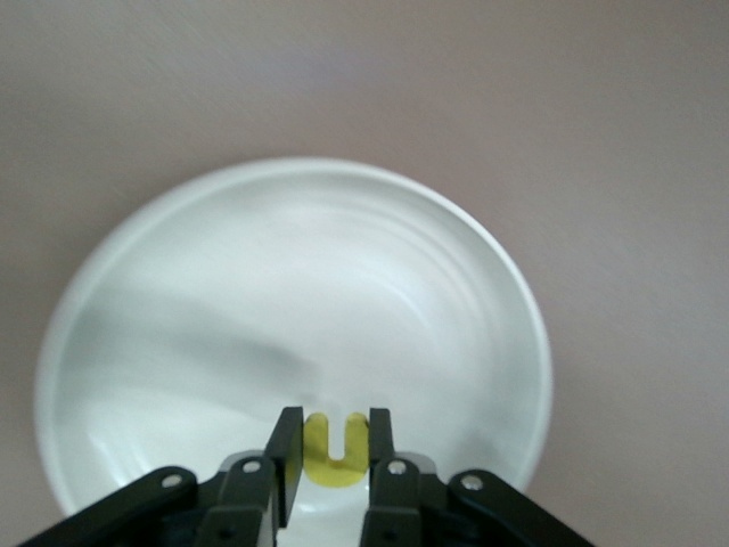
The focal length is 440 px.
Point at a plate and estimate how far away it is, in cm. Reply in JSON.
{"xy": [317, 284], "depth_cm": 18.6}
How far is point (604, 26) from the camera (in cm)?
18.9
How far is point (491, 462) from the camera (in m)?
0.202
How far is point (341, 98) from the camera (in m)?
0.177
